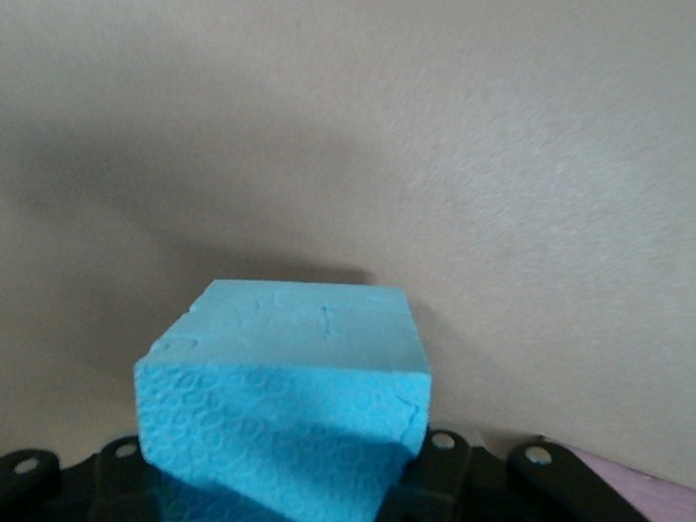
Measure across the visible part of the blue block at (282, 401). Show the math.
Actual size ≈ 5.8 cm
Opposite edges: (137, 401), (427, 401)
Apparent size = 427 - 137 = 290 px
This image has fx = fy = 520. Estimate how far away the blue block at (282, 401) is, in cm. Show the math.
Depth = focal length · actual size / apparent size = 520 · 5.8 / 290 = 10.4 cm
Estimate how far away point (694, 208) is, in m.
0.176
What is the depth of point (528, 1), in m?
0.171
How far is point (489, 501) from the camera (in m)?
0.103
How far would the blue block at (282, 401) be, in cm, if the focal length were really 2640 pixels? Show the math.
Depth = focal length · actual size / apparent size = 2640 · 5.8 / 290 = 52.8 cm
